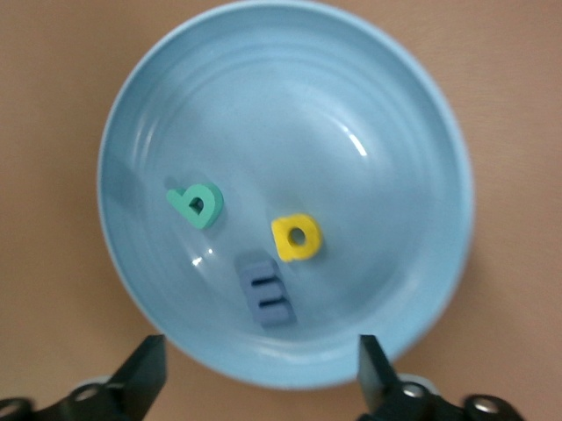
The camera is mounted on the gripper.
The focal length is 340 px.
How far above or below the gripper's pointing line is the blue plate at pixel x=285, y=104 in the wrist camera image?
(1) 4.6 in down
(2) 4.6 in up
2
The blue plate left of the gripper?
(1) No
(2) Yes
1
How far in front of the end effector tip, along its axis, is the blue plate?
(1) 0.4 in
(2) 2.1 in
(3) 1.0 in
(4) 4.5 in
3
